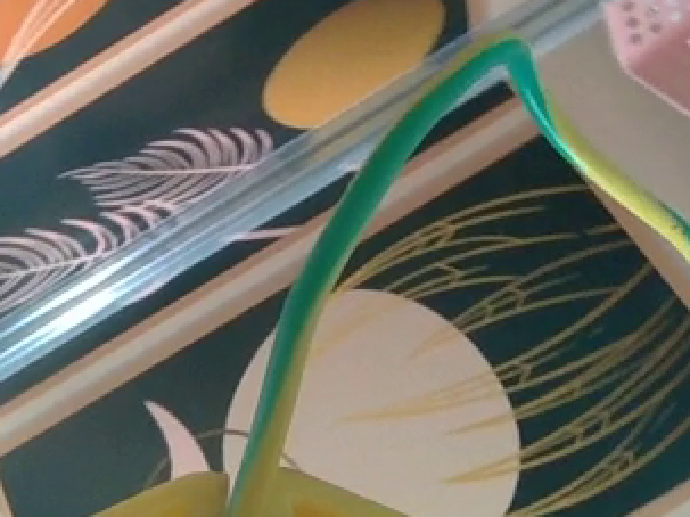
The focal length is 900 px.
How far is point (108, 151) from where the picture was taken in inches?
28.06

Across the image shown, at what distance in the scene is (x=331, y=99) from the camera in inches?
32.62

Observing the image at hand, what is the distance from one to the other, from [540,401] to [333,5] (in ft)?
1.210

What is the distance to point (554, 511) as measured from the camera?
75.9 cm

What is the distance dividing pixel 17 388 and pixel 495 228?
0.482 meters

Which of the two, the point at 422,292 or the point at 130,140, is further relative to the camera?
the point at 422,292

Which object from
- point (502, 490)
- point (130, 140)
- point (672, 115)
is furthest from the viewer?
point (672, 115)

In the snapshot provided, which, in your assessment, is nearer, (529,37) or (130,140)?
(130,140)

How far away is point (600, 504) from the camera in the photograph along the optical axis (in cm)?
75.5

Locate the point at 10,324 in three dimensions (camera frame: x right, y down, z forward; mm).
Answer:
(-327, 65, 852)

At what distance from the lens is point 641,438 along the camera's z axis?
2.507 ft

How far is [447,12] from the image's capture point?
80.6 centimetres

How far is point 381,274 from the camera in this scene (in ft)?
2.761

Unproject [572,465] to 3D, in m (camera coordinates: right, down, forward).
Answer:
(0.180, 0.165, 0.768)

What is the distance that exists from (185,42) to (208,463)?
1.249 ft

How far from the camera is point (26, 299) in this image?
0.841 meters

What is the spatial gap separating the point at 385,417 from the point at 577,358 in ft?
0.549

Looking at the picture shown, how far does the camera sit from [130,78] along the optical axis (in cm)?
65.1

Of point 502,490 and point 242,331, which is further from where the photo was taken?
point 242,331

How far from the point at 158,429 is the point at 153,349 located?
7.5cm

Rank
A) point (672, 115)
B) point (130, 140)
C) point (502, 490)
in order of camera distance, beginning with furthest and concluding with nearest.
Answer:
point (672, 115) → point (502, 490) → point (130, 140)

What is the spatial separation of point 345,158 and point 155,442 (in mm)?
320

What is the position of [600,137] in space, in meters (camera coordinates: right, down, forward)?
(0.227, -0.110, 0.840)
